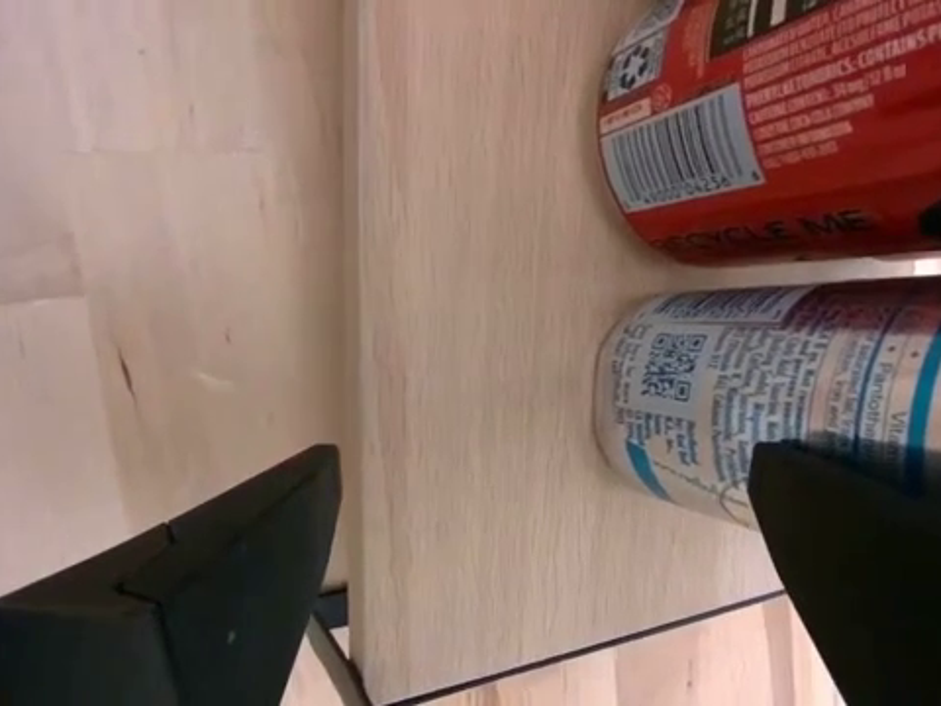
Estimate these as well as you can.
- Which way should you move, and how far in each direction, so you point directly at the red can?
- 0.041 m to the right and 0.055 m up.
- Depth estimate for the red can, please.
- 0.095 m.
